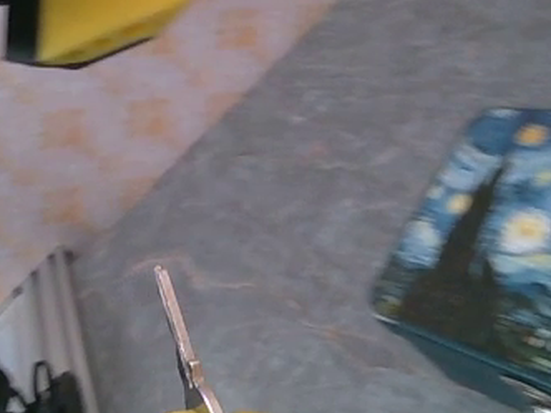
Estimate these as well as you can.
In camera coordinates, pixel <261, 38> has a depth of 73.2 cm.
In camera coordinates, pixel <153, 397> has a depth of 49.0 cm.
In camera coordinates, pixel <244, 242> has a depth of 53.5 cm.
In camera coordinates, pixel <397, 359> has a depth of 38.2 cm.
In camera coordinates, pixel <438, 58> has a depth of 52.2 cm.
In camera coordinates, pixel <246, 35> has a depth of 72.3 cm.
